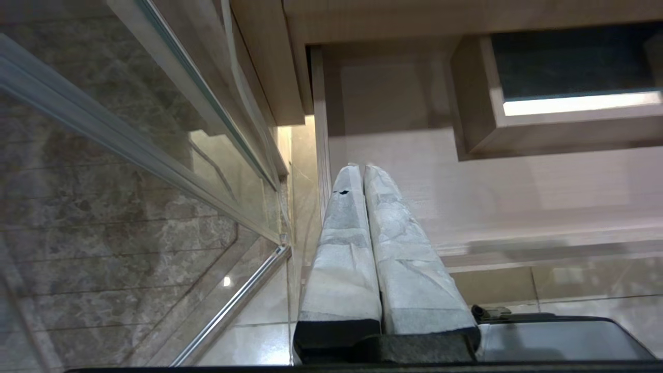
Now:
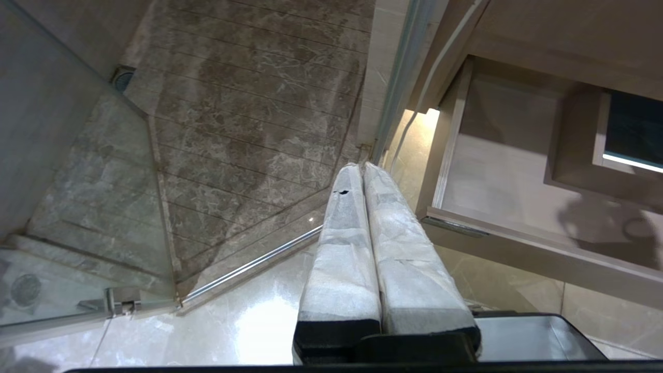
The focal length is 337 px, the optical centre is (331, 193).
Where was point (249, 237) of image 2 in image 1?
[162, 333]
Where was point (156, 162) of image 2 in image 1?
[17, 288]
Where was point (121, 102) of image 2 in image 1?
out of view
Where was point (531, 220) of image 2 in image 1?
[459, 211]
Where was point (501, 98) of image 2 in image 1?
[379, 78]
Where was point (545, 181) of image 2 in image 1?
[459, 158]
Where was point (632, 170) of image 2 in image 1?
[544, 118]
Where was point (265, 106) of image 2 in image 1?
[135, 172]
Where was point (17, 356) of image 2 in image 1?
out of view
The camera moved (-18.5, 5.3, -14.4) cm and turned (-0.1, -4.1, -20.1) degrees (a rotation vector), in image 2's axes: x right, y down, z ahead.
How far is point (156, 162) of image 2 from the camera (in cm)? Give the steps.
In image 1: (17, 288)
Lens distortion: small
With the camera's turn undone = (17, 288) rotated by (0.1, 4.1, 20.1) degrees = (47, 179)
Shift in x = 47 - 156 = -109 px
Pixels from centre = 47 - 331 = -284 px
Depth = (focal length * move right - pixels from centre * move ahead) / shift = (337 * (-18.5) - (-284) * (-14.4)) / (-109) = (-6234.5 - 4089.6) / (-109) = -10324.1 / (-109) = 94.7 cm
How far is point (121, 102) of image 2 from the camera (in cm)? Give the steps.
In image 1: out of view, so can't triangulate
Depth by eye ~ 84.7 cm
